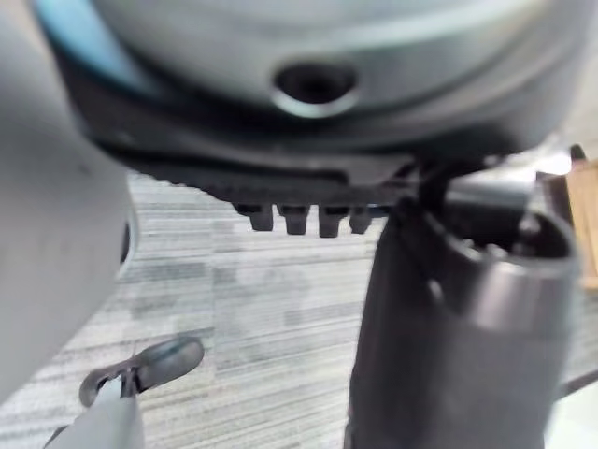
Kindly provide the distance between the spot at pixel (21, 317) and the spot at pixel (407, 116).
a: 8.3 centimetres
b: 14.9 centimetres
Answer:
b
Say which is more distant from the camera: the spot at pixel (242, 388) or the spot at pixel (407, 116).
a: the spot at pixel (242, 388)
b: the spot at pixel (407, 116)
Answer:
a
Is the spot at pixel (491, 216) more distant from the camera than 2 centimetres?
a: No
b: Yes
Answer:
b
